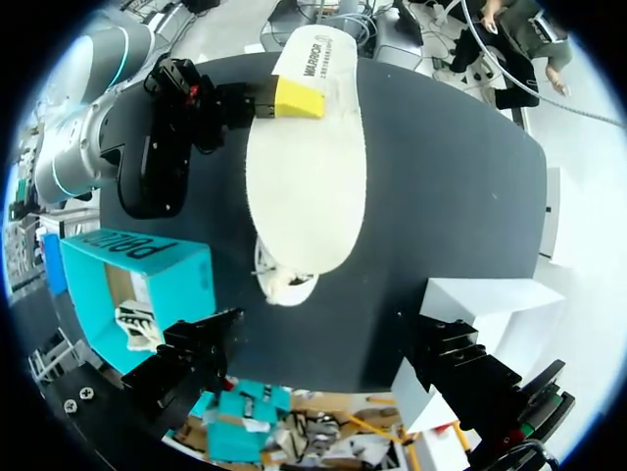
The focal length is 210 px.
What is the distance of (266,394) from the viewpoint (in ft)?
3.21

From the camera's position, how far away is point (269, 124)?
0.12 meters

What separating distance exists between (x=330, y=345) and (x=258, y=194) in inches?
12.82

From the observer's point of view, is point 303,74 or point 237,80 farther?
point 237,80

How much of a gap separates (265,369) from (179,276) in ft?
0.90

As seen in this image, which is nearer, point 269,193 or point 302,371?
point 269,193

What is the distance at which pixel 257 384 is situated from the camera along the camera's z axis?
1.01 meters

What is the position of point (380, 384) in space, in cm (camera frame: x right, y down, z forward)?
(14.1, 32.6, 37.5)

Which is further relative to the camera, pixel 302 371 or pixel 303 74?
pixel 302 371

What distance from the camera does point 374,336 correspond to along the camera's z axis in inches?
13.71

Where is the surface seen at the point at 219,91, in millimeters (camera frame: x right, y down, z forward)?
(-65, -98, 99)

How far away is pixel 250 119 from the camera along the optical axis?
12.5 cm

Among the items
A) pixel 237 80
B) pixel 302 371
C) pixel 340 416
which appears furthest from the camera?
pixel 340 416

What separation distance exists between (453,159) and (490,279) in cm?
26.0

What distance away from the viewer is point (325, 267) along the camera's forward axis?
5.13 inches

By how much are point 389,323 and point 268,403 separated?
109.6cm

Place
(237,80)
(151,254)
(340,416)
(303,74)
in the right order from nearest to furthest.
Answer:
1. (303,74)
2. (151,254)
3. (237,80)
4. (340,416)

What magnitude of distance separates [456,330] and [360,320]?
29.8cm

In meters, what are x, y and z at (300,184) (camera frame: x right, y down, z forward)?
(-0.012, -0.036, 0.129)

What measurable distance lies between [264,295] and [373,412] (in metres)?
1.83

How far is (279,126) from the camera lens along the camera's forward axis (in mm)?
126

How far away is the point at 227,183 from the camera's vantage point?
300 mm

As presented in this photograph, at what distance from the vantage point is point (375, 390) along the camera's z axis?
0.38 metres
